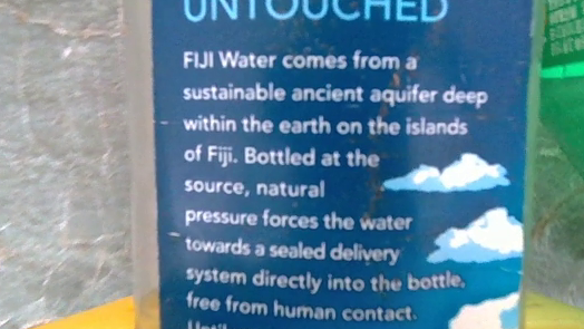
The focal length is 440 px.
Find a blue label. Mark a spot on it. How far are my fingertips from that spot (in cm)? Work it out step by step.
Where the fingertips would meet: at (331, 299), depth: about 9.4 cm
Blue label: at (342, 51), depth: about 5.2 cm
Forward = object depth - fingertip depth = 5.2 - 9.4 = -4.2 cm
Right of the fingertips: about 0.1 cm
Down from the fingertips: about -4.5 cm
Straight-line distance = sqrt(forward^2 + right^2 + down^2) = sqrt((-4.2)^2 + 0.1^2 + (-4.5)^2) = 6.2 cm
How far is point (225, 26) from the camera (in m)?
0.053
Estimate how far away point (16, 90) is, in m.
0.103
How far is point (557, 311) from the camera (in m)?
0.072
